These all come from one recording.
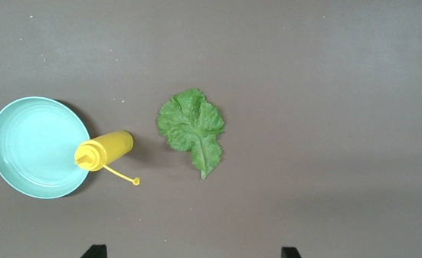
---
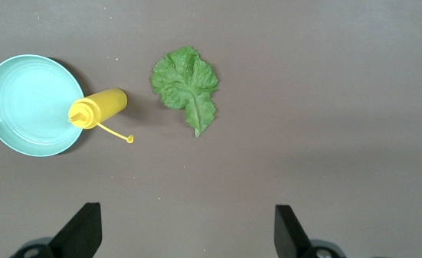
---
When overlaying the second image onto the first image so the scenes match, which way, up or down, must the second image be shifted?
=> Down
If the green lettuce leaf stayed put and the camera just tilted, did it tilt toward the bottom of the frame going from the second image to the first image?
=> No
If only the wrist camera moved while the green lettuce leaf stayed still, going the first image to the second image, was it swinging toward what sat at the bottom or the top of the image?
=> The bottom
